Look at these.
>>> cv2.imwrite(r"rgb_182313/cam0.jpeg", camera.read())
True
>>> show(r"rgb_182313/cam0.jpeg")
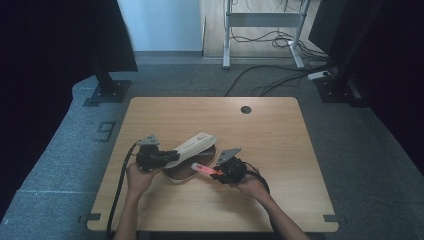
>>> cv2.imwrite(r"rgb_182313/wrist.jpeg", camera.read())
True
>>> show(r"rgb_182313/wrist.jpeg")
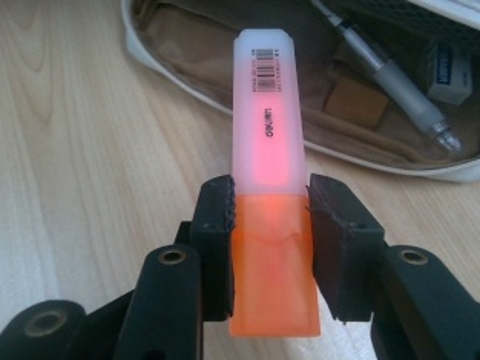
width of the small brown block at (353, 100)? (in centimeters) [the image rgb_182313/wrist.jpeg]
2.6 centimetres.
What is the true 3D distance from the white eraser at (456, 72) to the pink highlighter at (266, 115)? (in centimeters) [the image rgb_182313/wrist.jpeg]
12.9 centimetres.
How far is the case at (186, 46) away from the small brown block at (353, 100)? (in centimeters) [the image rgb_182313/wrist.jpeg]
10.1 centimetres.
